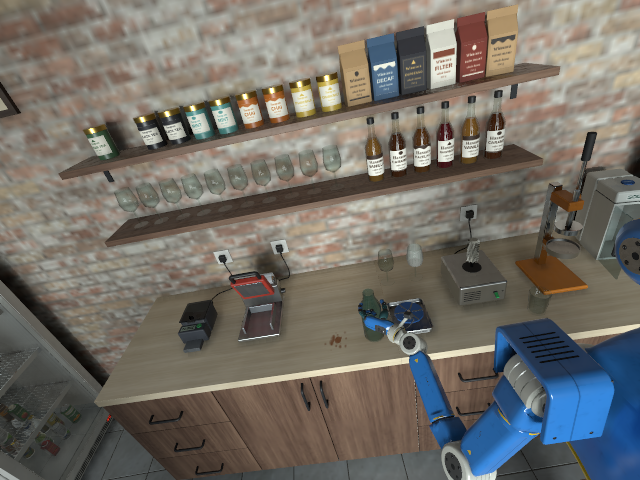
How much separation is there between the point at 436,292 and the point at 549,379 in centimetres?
96.2

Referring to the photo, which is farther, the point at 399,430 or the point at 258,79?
the point at 399,430

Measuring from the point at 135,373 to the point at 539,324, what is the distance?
1.562m

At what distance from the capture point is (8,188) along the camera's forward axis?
1.507m

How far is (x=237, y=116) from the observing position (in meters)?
1.357

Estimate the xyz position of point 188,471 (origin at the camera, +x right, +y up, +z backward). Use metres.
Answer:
(-0.713, -1.256, -1.714)

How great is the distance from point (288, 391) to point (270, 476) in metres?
0.829

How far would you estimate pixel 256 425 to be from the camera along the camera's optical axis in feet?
4.862

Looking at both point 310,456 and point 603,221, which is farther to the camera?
point 310,456

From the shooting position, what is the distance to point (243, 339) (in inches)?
56.94

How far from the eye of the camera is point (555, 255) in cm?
128.3

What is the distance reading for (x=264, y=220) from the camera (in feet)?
5.343

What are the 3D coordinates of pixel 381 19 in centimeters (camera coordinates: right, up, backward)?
(23.1, 82.7, -118.5)

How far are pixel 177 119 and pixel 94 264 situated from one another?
1060mm

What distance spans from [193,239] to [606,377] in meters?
1.646

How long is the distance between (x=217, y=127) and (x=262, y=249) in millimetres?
657

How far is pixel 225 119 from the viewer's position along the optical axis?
4.004 feet

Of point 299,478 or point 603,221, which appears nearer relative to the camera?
point 603,221

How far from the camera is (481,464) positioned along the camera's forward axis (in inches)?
27.71

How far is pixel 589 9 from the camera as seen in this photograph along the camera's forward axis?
3.879 ft

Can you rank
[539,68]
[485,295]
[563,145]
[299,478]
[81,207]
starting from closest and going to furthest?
[539,68] → [485,295] → [563,145] → [81,207] → [299,478]

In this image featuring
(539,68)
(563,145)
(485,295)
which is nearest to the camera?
(539,68)

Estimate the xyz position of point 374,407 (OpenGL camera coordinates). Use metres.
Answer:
(0.245, -0.754, -1.423)
